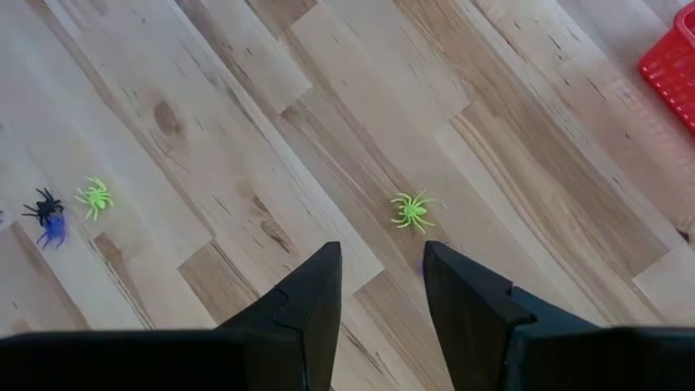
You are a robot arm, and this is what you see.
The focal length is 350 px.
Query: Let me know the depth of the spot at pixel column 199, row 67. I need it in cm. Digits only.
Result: 28.5
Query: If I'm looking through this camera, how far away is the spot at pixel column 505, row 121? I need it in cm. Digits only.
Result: 26.1
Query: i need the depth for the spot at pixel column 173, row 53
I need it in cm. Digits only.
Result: 28.8
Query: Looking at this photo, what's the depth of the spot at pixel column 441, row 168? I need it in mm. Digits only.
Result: 264
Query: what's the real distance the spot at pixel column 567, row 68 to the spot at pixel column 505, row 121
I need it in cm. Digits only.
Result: 5.9
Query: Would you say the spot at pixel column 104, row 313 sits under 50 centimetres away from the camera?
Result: Yes
